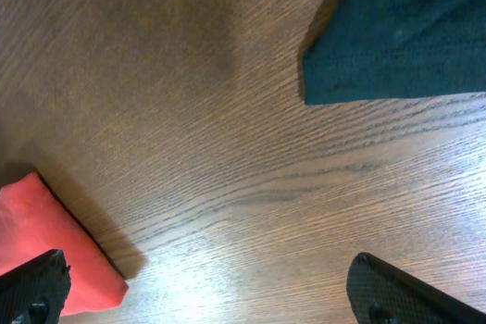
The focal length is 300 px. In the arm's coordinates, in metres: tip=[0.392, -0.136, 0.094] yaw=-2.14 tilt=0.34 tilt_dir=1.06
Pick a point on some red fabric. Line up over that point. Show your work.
Red fabric: at (22, 212)
Where the gripper would land: (265, 144)
Gap right in the image: about -0.197 m
Gap up in the image: about -0.081 m
Image right, in the arm's axes = (cos(yaw), sin(yaw)) = (cos(-2.14), sin(-2.14)) = (-0.539, -0.842)
Image up, in the arm's axes = (-sin(yaw), cos(yaw)) = (0.842, -0.539)
Move = gap right * image right + gap up * image up = -0.197 * (-0.539, -0.842) + (-0.081) * (0.842, -0.539) = (0.038, 0.210) m
Goal = tip + move = (0.392, -0.136) + (0.038, 0.210) = (0.430, 0.074) m
Length of the move = sqrt(0.038^2 + 0.210^2) = 0.213 m
Lined up before the move (within 0.02 m)? 0.213 >= 0.02, so no
